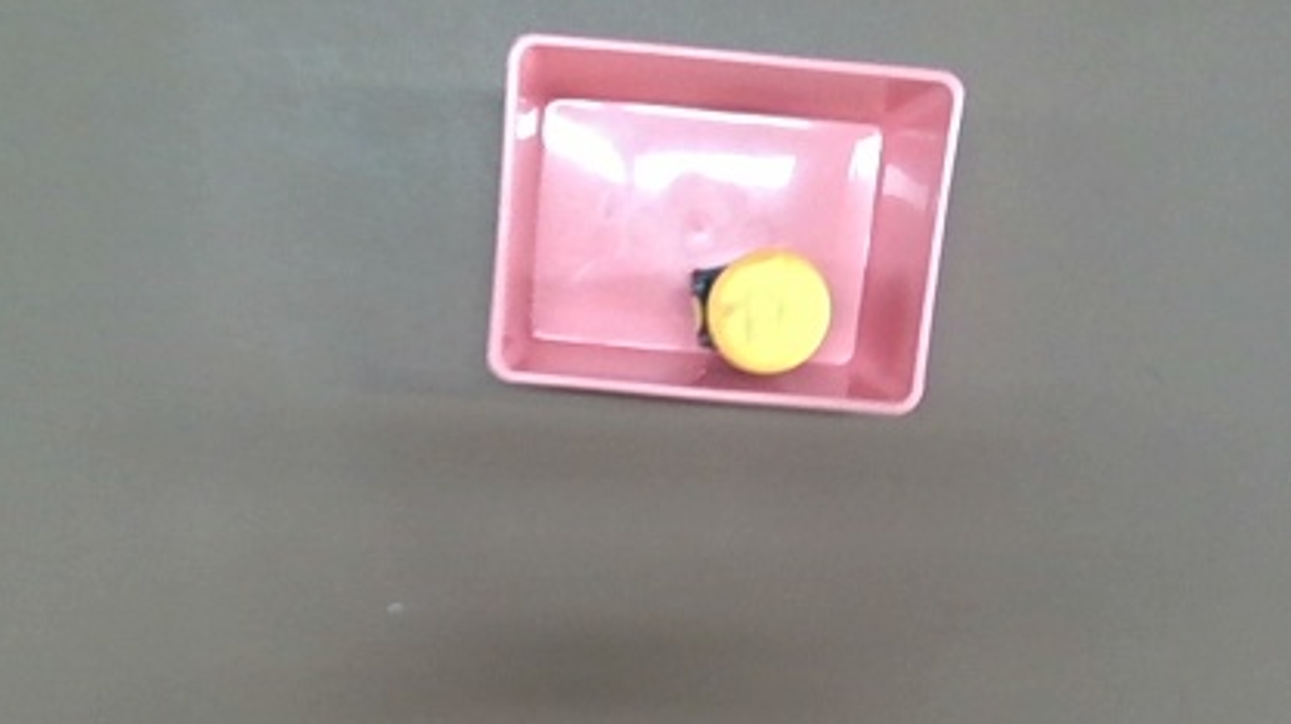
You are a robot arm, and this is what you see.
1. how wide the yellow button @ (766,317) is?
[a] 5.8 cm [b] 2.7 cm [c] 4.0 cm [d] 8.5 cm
c
